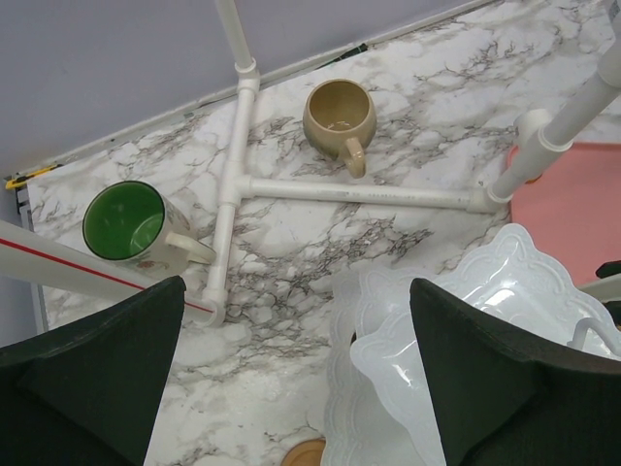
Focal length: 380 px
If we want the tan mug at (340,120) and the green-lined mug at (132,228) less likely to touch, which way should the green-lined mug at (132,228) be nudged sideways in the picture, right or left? left
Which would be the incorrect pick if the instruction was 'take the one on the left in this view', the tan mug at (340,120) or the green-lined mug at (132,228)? the tan mug
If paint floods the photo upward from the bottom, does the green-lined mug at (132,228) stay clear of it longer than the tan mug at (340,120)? no
